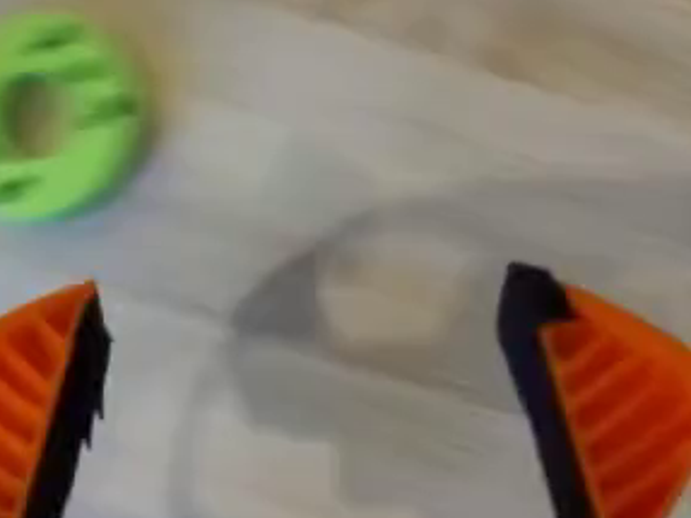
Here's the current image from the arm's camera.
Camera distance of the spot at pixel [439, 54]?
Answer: The range from the camera to the spot at pixel [439, 54] is 15.8 inches.
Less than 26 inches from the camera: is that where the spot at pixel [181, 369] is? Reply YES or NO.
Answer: YES
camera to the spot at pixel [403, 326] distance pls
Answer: The scene depth at the spot at pixel [403, 326] is 15.7 inches.
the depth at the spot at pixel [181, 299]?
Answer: Looking through the camera, the spot at pixel [181, 299] is about 15.7 inches away.
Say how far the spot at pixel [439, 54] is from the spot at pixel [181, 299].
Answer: The estimated distance from the spot at pixel [181, 299] to the spot at pixel [439, 54] is 6.3 inches.
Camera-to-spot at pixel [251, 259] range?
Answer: Relative to the camera, the spot at pixel [251, 259] sits at a depth of 15.8 inches.
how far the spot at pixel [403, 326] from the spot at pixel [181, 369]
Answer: The vector from the spot at pixel [403, 326] to the spot at pixel [181, 369] has a length of 4.1 inches.
